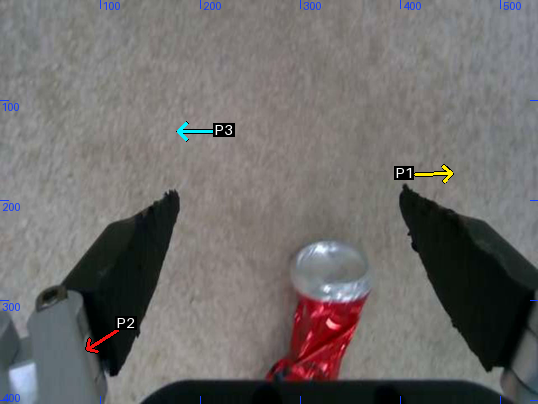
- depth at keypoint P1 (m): 0.25
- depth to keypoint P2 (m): 0.07
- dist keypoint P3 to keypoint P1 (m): 0.24
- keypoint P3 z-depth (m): 0.18
